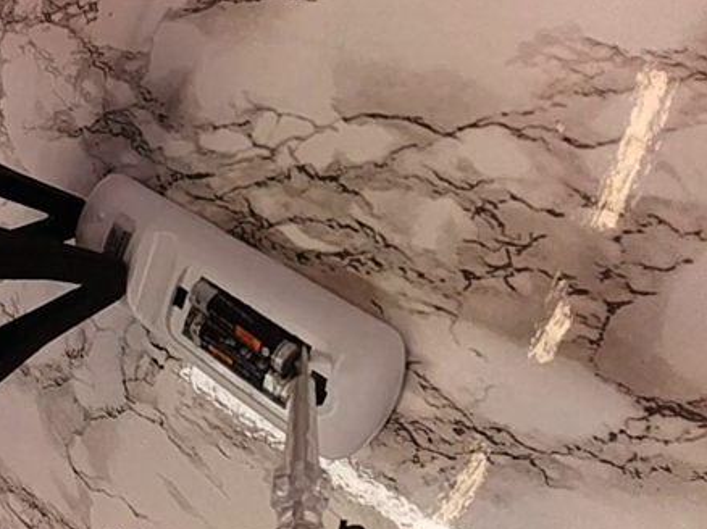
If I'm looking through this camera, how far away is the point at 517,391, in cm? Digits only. 14.9
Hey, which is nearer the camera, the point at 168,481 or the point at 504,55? point at 504,55
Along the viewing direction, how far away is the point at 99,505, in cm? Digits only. 22.4
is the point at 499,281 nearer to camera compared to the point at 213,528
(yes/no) Yes.
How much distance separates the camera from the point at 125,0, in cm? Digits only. 21.8
